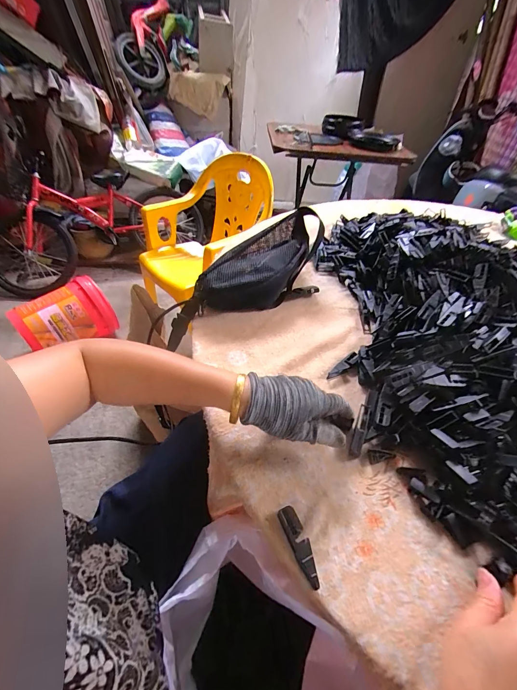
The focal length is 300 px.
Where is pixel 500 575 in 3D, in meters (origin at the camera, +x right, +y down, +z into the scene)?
(0.211, 0.201, 0.259)

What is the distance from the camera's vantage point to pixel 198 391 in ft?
1.043

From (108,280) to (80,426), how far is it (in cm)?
96.1

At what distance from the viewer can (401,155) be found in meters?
1.736

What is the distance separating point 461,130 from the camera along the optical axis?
2092 millimetres

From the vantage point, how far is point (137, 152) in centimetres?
165.1

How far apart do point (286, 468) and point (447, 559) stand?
0.167 meters

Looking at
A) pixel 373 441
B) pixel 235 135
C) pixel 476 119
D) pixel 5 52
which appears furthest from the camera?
pixel 235 135

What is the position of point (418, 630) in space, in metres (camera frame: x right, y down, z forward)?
(0.130, 0.232, 0.243)

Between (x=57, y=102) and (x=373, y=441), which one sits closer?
(x=373, y=441)

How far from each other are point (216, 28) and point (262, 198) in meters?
1.314

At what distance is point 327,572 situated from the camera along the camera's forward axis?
268 mm

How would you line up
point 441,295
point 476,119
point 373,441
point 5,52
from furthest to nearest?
point 476,119, point 5,52, point 441,295, point 373,441

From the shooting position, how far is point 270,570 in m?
0.409

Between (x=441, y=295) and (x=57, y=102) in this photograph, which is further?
(x=57, y=102)

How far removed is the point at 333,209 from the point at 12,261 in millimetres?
1700

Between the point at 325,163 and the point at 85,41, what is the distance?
137.2 cm

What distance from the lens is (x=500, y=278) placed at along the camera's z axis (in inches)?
17.17

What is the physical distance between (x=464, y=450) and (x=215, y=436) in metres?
0.268

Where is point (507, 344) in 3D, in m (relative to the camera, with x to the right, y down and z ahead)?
(0.323, -0.001, 0.385)

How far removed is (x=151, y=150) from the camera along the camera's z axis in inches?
67.85

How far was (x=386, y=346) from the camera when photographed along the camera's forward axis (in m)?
0.419
